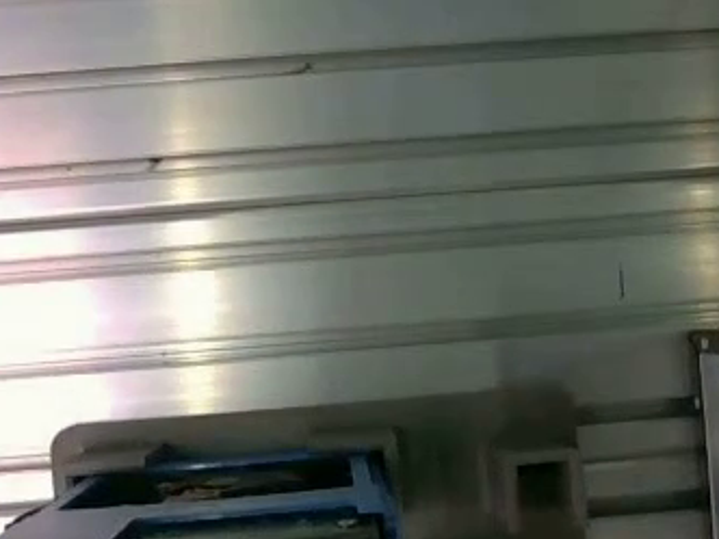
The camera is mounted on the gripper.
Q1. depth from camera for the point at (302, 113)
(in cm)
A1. Approximately 37.1 centimetres.

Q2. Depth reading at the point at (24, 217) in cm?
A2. Approximately 36.4 centimetres.

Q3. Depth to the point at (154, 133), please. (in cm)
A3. Approximately 36.8 centimetres.

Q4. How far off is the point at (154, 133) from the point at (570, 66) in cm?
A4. Approximately 18.2 centimetres.

